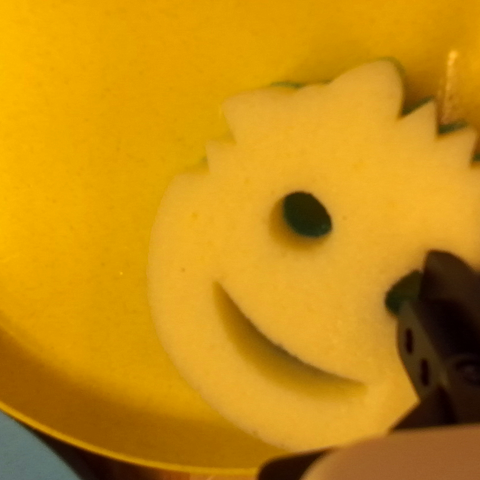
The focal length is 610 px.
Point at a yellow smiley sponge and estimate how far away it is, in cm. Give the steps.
Pixel: (339, 190)
Opposite edges: (218, 411), (404, 114)
Size in pixels = √((404 - 218)² + (411 - 114)²) = 350 px
Real size ≈ 9.2 cm
Depth = focal length · real size / size in pixels = 610 · 9.2 / 350 = 16.0 cm
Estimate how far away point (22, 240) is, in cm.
20.6
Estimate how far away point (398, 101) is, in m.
0.14
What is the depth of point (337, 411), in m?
0.17
